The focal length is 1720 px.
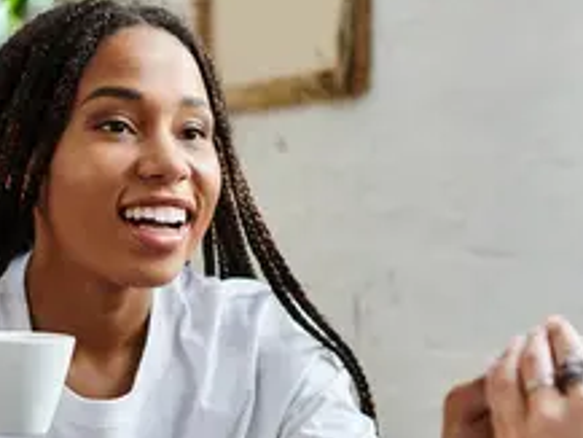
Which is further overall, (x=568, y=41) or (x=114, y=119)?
(x=568, y=41)

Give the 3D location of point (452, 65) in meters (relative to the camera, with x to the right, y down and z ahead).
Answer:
(0.17, -0.16, 1.83)

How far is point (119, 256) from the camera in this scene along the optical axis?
126 centimetres

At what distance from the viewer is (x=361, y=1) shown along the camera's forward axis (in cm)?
197

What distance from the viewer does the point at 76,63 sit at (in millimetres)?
1303

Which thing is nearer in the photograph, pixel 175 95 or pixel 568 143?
pixel 175 95

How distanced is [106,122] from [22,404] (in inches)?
12.8

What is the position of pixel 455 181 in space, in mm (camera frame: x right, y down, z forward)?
(175, -40, 1830)

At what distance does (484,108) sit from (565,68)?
15cm

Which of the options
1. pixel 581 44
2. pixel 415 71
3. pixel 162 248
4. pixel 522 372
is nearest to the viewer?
pixel 522 372

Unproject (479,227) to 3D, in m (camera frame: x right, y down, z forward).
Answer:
(0.20, 0.01, 1.79)

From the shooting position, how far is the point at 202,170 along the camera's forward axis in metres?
1.29

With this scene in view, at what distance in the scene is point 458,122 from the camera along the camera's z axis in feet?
5.99

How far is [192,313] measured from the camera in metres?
1.43

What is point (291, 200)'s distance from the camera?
2235 millimetres

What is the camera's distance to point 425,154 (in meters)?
1.89

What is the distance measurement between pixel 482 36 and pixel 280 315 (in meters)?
0.48

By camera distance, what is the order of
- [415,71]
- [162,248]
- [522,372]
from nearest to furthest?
[522,372] → [162,248] → [415,71]

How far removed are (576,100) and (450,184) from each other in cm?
25

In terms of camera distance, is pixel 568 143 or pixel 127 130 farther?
pixel 568 143

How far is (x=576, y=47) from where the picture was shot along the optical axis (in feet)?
5.31

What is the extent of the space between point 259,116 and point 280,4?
0.62ft

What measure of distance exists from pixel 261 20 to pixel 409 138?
398 millimetres
